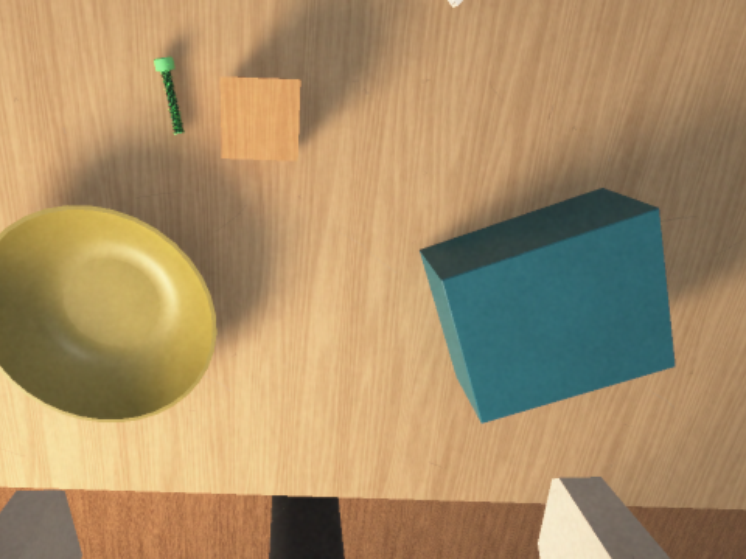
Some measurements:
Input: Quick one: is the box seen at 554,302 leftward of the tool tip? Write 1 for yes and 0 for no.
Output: 0
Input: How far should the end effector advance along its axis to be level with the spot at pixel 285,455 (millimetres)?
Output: 297
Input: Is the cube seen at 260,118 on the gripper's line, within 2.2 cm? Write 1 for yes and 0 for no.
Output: 0
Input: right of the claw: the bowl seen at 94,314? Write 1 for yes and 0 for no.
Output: 0
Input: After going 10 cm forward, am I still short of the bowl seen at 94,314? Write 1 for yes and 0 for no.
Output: 1
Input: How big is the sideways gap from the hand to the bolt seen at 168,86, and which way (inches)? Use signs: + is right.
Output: -3.4
